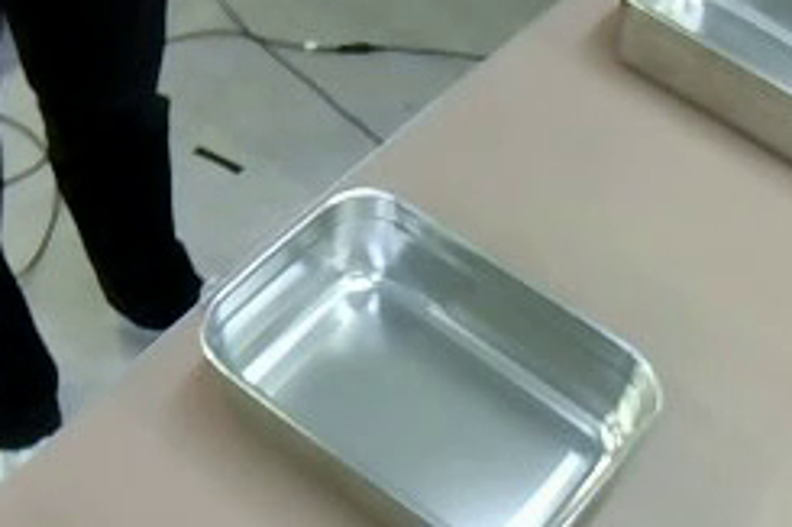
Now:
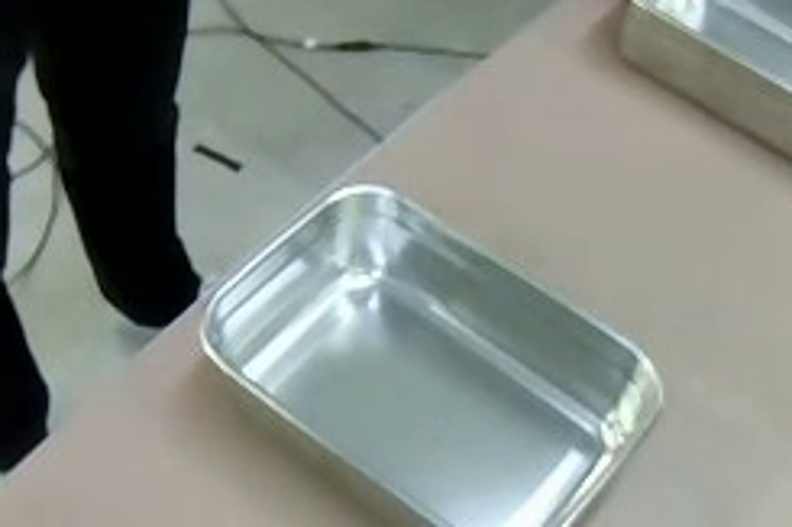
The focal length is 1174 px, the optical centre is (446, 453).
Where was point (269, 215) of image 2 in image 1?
[269, 217]
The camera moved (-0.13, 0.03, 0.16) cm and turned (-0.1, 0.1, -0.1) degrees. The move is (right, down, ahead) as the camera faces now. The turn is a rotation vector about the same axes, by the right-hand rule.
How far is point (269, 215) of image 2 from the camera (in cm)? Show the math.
In image 1: (269, 217)
Lens distortion: small
Corrected for the turn = (269, 217) rotated by (0.1, -0.1, 0.1) degrees = (267, 214)
Parallax in x = 267 - 269 = -2 px, too small to triangulate
Depth ≈ 177.3 cm
